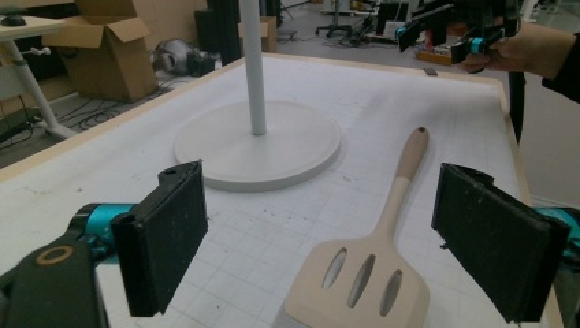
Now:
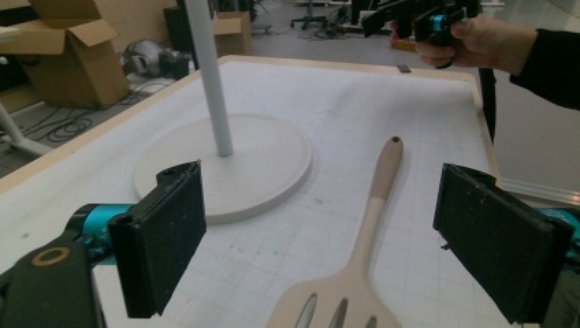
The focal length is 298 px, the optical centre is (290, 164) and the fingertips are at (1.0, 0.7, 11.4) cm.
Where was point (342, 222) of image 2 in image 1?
[369, 197]
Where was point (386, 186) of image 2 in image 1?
[411, 169]
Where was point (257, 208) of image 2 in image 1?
[289, 180]
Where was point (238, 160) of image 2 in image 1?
[270, 139]
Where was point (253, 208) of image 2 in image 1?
[285, 179]
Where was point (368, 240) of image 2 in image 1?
[393, 213]
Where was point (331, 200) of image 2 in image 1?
[358, 178]
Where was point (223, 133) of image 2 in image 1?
[259, 114]
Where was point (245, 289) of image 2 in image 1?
[277, 245]
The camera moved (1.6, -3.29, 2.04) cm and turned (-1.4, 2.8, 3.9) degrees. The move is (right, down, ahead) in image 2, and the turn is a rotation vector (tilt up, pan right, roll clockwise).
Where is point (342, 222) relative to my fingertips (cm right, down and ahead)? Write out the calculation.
In image 1: (369, 197)
Lens distortion: small
Corrected for the turn = (369, 197) rotated by (1.4, -2.8, -3.9) degrees = (355, 184)
Parallax in y = 184 − 222 = -38 px
Pixels from centre = 184 − 164 = 20 px
Depth = (focal length × move down − pixels from centre × move ahead) / parallax = (298 × (-3.29) − 20 × 2.04) / (-38) = (-980.42 − 40.8) / (-38) = -1021.22 / (-38) = 26.9 cm
Right of the camera = (x − centre x) × depth / focal length = (342 − 290) × 26.9 / 298 = 4.7 cm
Down from the camera = (y − centre y) × depth / focal length = (222 − 164) × 26.9 / 298 = 5.2 cm
From the fingertips = (right, down, depth) − fingertips = (4.7, 5.2, 26.9) − (1.0, 0.7, 11.4) = (3.7, 4.5, 15.5) cm
Is that point where the fingertips would close? no
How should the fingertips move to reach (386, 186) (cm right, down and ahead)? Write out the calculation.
In image 1: (411, 169)
Lens distortion: small
Corrected for the turn = (411, 169) rotated by (1.4, -2.8, -3.9) degrees = (394, 154)
Parallax in y = 154 − 186 = -32 px
Pixels from centre = 154 − 164 = -10 px
Depth = (focal length × move down − pixels from centre × move ahead) / parallax = (298 × (-3.29) − (-10) × 2.04) / (-32) = (-980.42 − (-20.4)) / (-32) = -960.02 / (-32) = 30.0 cm
Right of the camera = (x − centre x) × depth / focal length = (386 − 290) × 30.0 / 298 = 9.7 cm
Down from the camera = (y − centre y) × depth / focal length = (186 − 164) × 30.0 / 298 = 2.2 cm
From the fingertips = (right, down, depth) − fingertips = (9.7, 2.2, 30.0) − (1.0, 0.7, 11.4) = (8.7, 1.5, 18.6) cm
Is that point where the fingertips would close? no
